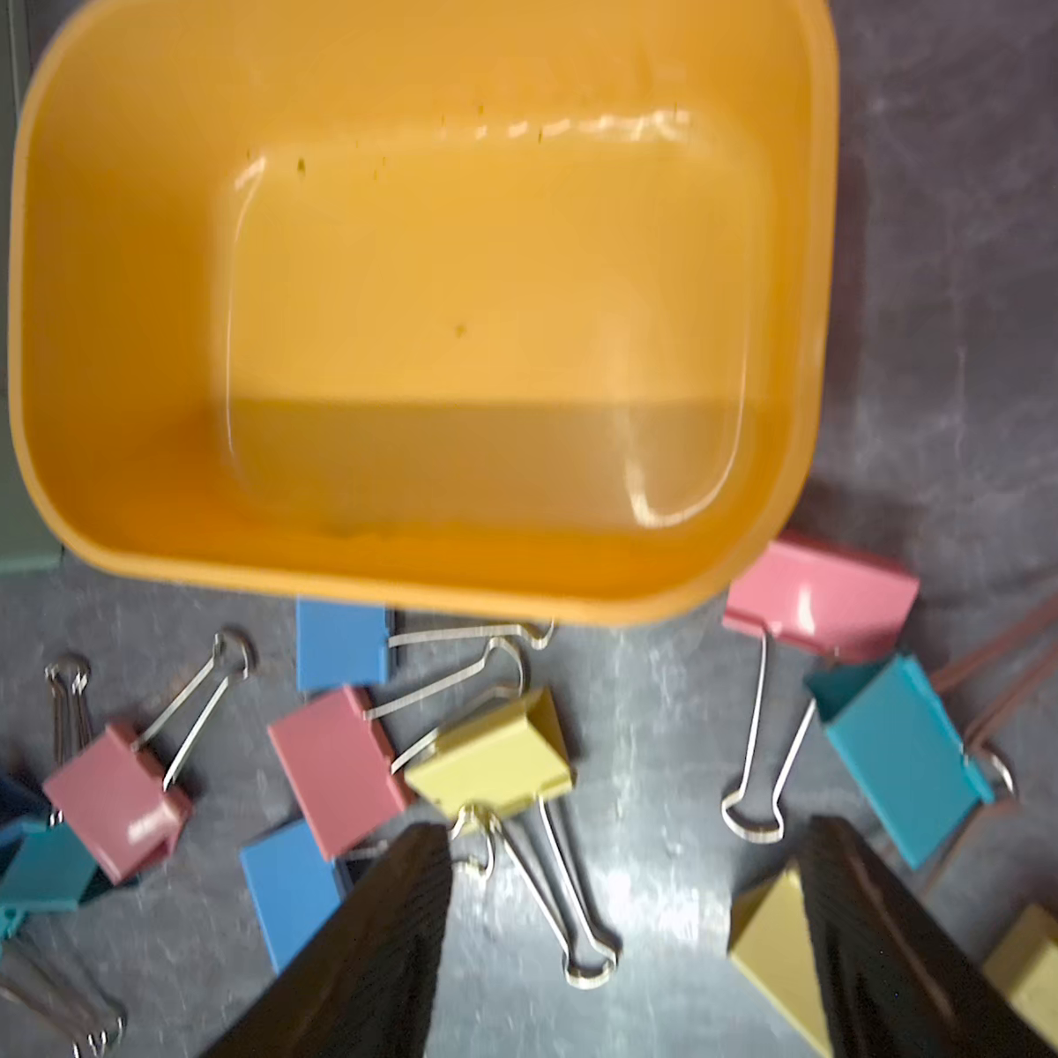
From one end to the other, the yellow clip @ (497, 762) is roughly 5.5 centimeters.
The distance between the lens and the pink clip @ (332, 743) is 23.0 centimeters.
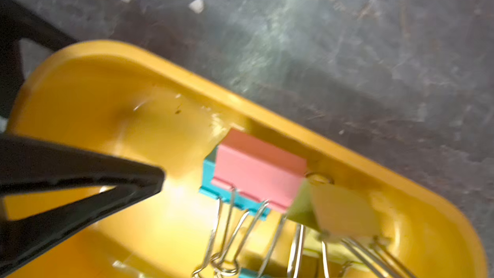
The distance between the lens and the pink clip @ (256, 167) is 15.2 centimeters.
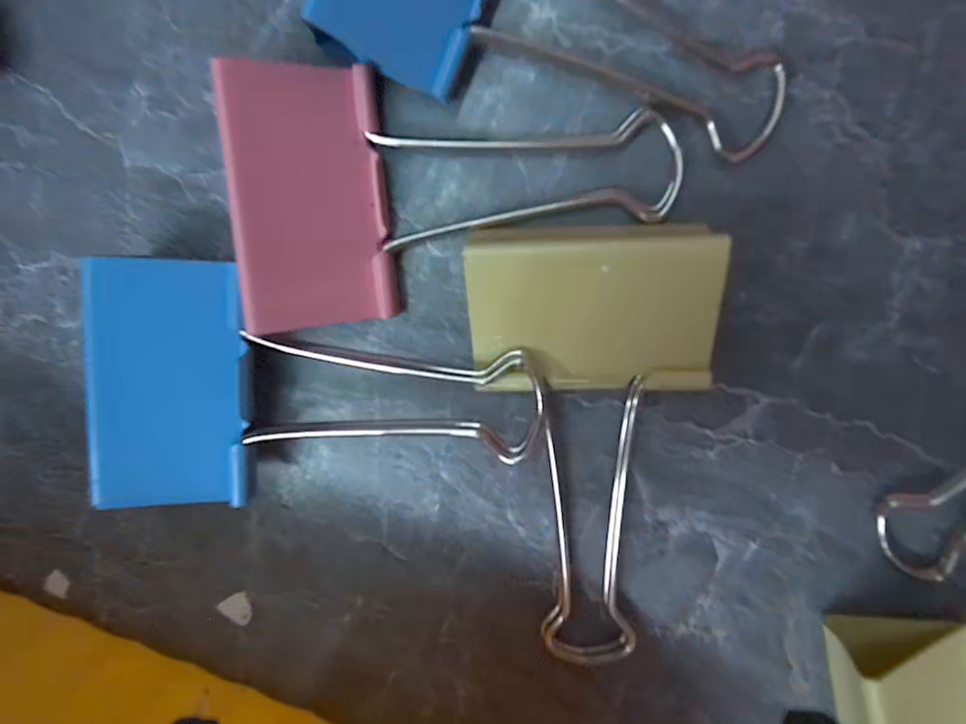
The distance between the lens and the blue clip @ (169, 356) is 14.8 centimeters.
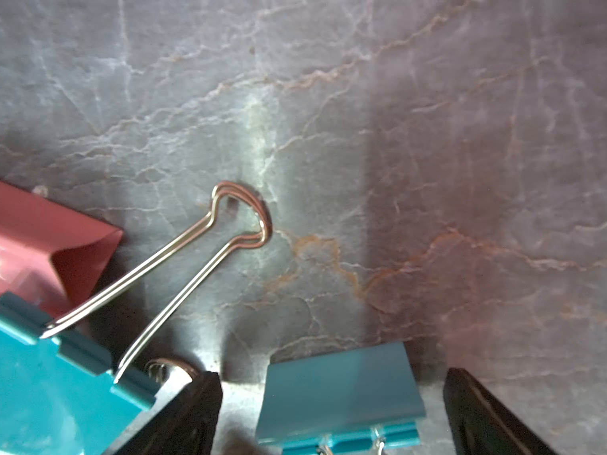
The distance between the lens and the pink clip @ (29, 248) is 7.7 centimeters.
